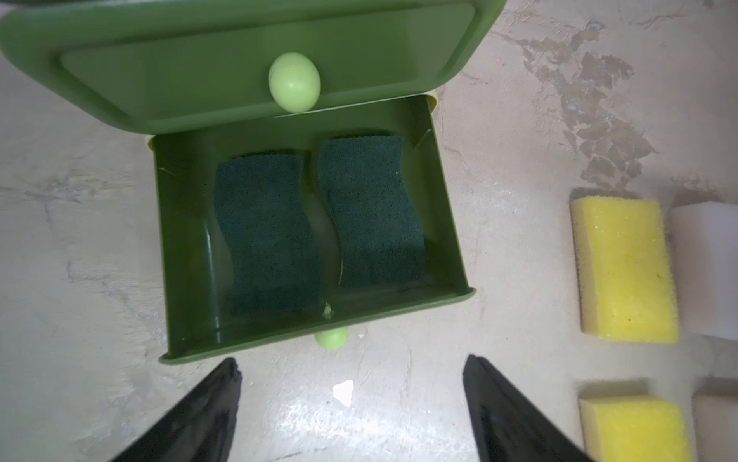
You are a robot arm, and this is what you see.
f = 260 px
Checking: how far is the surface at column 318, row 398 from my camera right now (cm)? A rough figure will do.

21 cm

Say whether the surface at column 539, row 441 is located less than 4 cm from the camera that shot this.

nope

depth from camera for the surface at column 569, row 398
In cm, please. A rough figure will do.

23 cm

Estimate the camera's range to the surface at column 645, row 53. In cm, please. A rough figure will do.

30 cm

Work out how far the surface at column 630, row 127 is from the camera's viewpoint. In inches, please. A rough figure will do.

11 in

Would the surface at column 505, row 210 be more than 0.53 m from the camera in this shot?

nope

